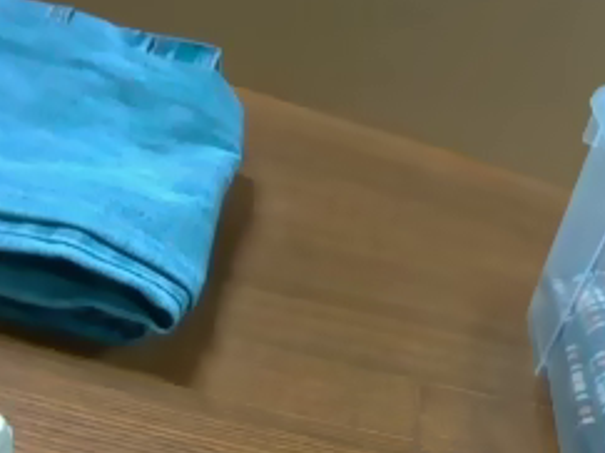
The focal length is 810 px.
The image puts the spot at pixel x=235, y=431 at a depth of 328 mm.
Of the spot at pixel x=120, y=374 and the spot at pixel x=369, y=257, the one sitting further away is the spot at pixel x=369, y=257.
The range from the camera to the spot at pixel x=11, y=98 is 419 mm.
